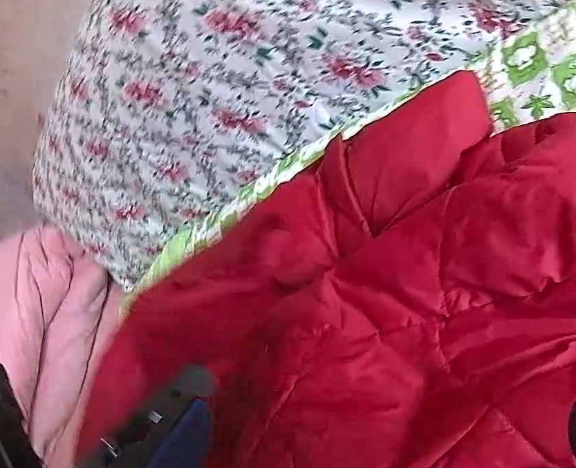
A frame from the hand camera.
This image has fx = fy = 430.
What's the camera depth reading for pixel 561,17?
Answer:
~26.6 cm
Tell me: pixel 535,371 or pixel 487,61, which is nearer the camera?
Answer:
pixel 535,371
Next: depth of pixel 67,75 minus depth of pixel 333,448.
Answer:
~31.3 cm
